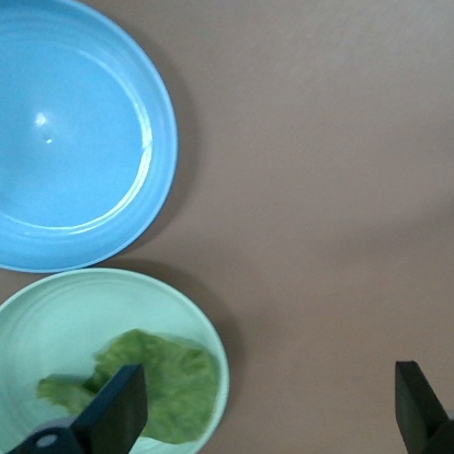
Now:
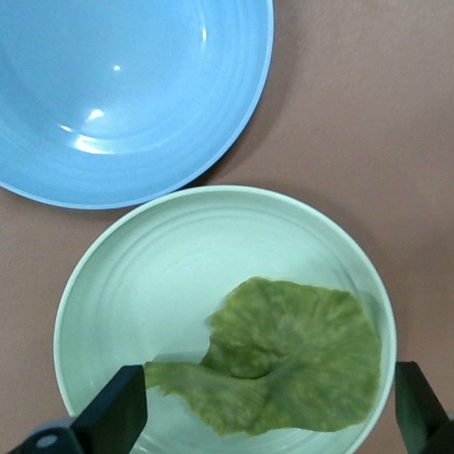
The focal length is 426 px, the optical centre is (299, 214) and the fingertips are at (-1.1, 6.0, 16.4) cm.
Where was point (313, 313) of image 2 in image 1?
[174, 360]
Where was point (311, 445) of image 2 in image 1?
[158, 452]
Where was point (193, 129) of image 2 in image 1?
[106, 221]
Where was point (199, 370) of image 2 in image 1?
[81, 390]
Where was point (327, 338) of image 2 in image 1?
[181, 379]
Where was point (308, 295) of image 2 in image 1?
[172, 348]
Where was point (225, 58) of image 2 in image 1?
[139, 174]
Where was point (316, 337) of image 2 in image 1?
[173, 377]
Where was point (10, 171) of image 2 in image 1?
out of view
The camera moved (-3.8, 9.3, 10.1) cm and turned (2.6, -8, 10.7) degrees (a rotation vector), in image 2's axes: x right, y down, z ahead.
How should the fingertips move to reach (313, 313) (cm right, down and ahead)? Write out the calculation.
Same point in image 1: (174, 360)
Lens distortion: small
Corrected for the turn = (174, 360) rotated by (-2.6, 8, -10.7) degrees = (265, 393)
Disparity in y = 393 − 313 = 80 px
Pixels from centre = 393 − 214 = 179 px
Depth = (focal length × move down − pixels from centre × move ahead) ÷ disparity = (426 × 9.3 − 179 × 10.1) ÷ 80 = (3961.8 − 1807.9) ÷ 80 = 2153.9 ÷ 80 = 26.9 cm
Right of the camera = (x − centre x) × depth ÷ focal length = (313 − 299) × 26.9 ÷ 426 = 0.9 cm
Down from the camera = (y − centre y) × depth ÷ focal length = (313 − 214) × 26.9 ÷ 426 = 6.3 cm
From the fingertips = (right, down, depth) − fingertips = (0.9, 6.3, 26.9) − (-1.1, 6.0, 16.4) = (2.0, 0.3, 10.5) cm
If I closed now, would that point be between the fingertips? no
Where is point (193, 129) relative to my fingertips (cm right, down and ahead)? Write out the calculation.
Same point in image 1: (106, 221)
Lens distortion: small
Corrected for the turn = (106, 221) rotated by (-2.6, 8, -10.7) degrees = (179, 268)
Disparity in y = 268 − 129 = 139 px
Pixels from centre = 268 − 214 = 54 px
Depth = (focal length × move down − pixels from centre × move ahead) ÷ disparity = (426 × 9.3 − 54 × 10.1) ÷ 139 = (3961.8 − 545.4) ÷ 139 = 3416.4 ÷ 139 = 24.6 cm
Right of the camera = (x − centre x) × depth ÷ focal length = (193 − 299) × 24.6 ÷ 426 = -6.1 cm
Down from the camera = (y − centre y) × depth ÷ focal length = (129 − 214) × 24.6 ÷ 426 = -4.9 cm
From the fingertips = (right, down, depth) − fingertips = (-6.1, -4.9, 24.6) − (-1.1, 6.0, 16.4) = (-5.0, -10.9, 8.2) cm
If I closed now, would that point be between the fingertips? no
